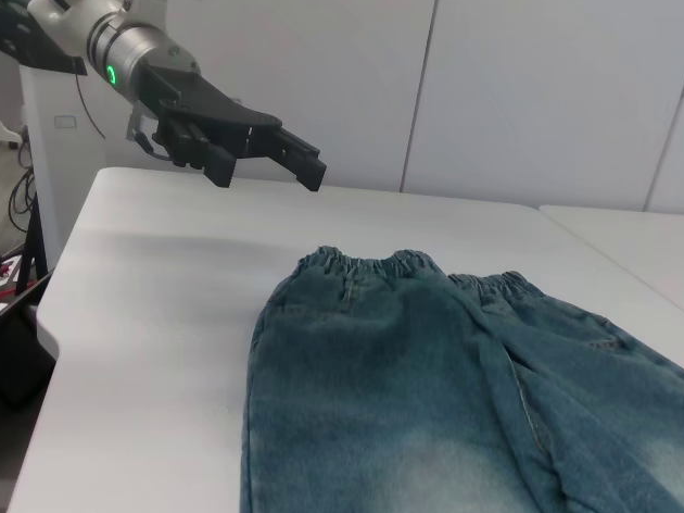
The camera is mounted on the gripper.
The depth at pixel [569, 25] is 859 mm.
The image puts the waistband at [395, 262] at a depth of 620 mm.
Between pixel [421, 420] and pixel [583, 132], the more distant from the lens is pixel [583, 132].
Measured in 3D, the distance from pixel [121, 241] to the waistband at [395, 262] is 267 mm.
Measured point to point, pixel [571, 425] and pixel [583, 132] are 624 mm apart.
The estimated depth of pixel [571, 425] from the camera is 409 mm.
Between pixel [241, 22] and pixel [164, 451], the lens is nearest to pixel [164, 451].
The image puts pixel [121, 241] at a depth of 645 mm.
